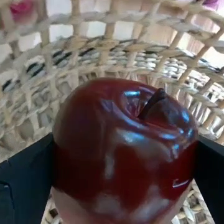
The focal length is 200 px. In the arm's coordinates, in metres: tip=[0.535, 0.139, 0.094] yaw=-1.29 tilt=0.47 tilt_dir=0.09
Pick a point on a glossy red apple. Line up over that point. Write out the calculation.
Glossy red apple: at (125, 149)
Going straight down, the gripper lands at: (127, 146)
Error right in the picture: about -0.007 m
Error up in the picture: about 0.001 m
Picture right, in the arm's axes = (cos(yaw), sin(yaw)) = (cos(-1.29), sin(-1.29)) = (0.277, -0.961)
Picture up, in the arm's axes = (-sin(yaw), cos(yaw)) = (0.961, 0.277)
Move = error right * picture right + error up * picture up = -0.007 * (0.277, -0.961) + 0.001 * (0.961, 0.277) = (-0.001, 0.007) m
New position = tip + move = (0.535, 0.139) + (-0.001, 0.007) = (0.534, 0.146) m
Length of the move = sqrt((-0.001)^2 + 0.007^2) = 0.007 m
Lined up before the move (within 0.02 m)? 0.007 < 0.02, so yes
